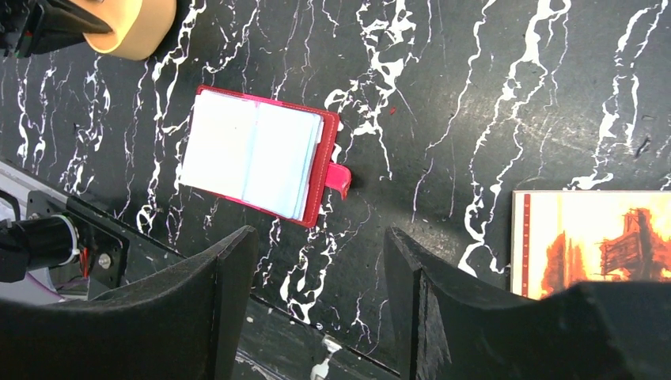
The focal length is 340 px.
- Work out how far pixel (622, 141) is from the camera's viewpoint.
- I'd say 0.222 m.
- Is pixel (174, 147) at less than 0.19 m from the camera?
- No
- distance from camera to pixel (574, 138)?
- Close to 0.232 m.
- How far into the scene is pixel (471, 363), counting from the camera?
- Roughly 0.060 m.
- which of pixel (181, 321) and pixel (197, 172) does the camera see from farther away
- I'd go with pixel (197, 172).
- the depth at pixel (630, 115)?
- 0.220 m, roughly.
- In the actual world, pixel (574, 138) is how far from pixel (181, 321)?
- Best guess: 0.260 m.
